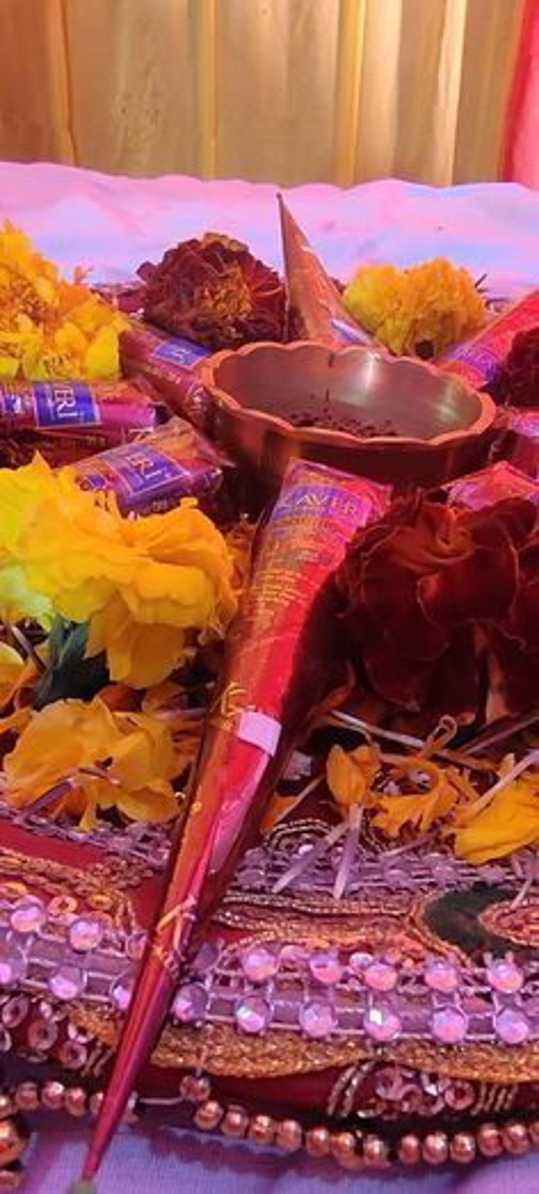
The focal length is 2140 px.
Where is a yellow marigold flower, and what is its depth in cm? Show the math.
Position in the image: (165, 597)
Edges: (126, 683), (204, 514)
Apparent span = √((204 - 126)² + (683 - 514)²) = 186 px
True span ≈ 4.1 cm
Depth = focal length · true span / apparent span = 2140 · 4.1 / 186 = 47.2 cm
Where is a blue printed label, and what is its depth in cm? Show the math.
Position in the image: (133, 471)
Edges: (83, 473), (181, 469)
Apparent span = √((181 - 83)² + (473 - 469)²) = 98 px
True span ≈ 2.5 cm
Depth = focal length · true span / apparent span = 2140 · 2.5 / 98 = 54.6 cm
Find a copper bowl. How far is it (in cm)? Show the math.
Position in the image: (346, 414)
Edges: (206, 389), (492, 434)
Apparent span = √((492 - 206)² + (434 - 389)²) = 290 px
True span ≈ 7.9 cm
Depth = focal length · true span / apparent span = 2140 · 7.9 / 290 = 58.3 cm
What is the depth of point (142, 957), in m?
0.411
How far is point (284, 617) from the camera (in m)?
0.472
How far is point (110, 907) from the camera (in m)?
0.429
